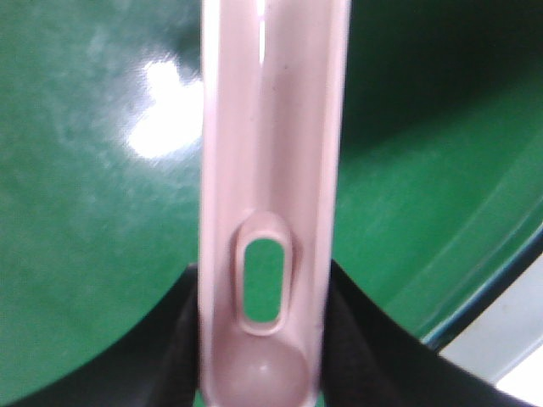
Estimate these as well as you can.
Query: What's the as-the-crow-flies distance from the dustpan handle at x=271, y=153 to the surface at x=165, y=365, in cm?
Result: approximately 6.1 cm
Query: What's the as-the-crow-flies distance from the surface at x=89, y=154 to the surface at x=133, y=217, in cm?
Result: approximately 3.6 cm
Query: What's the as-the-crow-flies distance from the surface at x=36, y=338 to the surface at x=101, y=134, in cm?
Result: approximately 14.3 cm
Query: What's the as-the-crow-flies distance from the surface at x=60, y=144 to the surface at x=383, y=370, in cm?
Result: approximately 16.6 cm
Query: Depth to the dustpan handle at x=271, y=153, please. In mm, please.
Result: approximately 114 mm
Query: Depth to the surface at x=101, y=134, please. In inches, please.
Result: approximately 7.2 in
